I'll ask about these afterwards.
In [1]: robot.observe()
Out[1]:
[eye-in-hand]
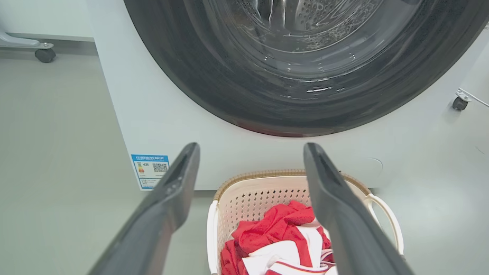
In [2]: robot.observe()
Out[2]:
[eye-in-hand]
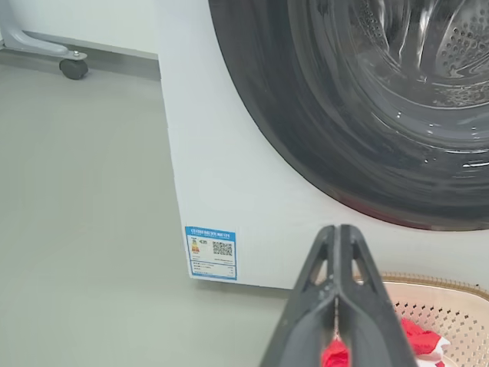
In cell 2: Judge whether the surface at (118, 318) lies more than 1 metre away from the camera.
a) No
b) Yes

a

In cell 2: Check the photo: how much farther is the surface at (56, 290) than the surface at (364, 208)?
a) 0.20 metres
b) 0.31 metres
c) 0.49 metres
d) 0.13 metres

a

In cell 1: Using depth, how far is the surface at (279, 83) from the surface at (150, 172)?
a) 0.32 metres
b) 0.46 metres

a

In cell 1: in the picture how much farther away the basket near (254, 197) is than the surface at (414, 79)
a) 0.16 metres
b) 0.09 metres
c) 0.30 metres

b

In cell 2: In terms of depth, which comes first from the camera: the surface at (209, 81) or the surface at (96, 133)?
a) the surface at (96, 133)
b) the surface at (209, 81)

b

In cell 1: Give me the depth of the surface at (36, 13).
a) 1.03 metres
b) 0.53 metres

a

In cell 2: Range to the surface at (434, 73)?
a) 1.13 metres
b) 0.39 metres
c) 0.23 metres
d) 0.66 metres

b

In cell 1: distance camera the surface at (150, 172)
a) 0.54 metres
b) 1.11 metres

a

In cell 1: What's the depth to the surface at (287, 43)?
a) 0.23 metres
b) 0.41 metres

b

